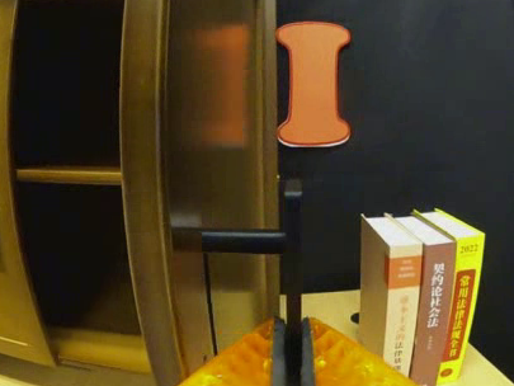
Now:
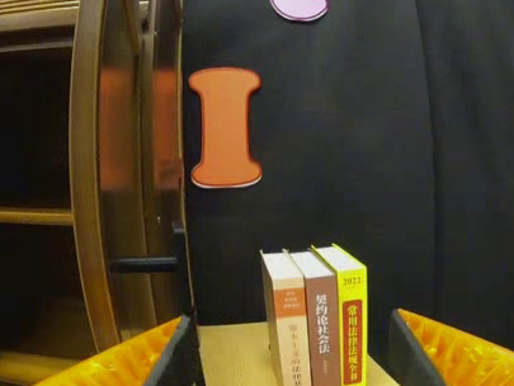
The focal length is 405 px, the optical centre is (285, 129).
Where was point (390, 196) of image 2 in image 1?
[477, 163]
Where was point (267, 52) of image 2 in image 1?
[356, 8]
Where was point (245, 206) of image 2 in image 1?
[331, 166]
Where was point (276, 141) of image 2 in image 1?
[365, 100]
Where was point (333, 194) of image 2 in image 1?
[421, 157]
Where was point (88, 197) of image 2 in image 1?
moved
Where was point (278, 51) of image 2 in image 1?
[368, 7]
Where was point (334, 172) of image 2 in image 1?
[423, 135]
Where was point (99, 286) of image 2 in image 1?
moved
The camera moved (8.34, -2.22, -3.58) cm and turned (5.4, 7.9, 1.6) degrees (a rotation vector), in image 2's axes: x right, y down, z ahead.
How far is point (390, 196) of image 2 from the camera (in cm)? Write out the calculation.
Match in image 1: (477, 163)
Lens distortion: too large to triangulate
Depth by eye ≈ 105.0 cm
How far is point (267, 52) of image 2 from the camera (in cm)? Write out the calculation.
Match in image 1: (356, 8)
Lens distortion: too large to triangulate
Depth by eye ≈ 104.4 cm
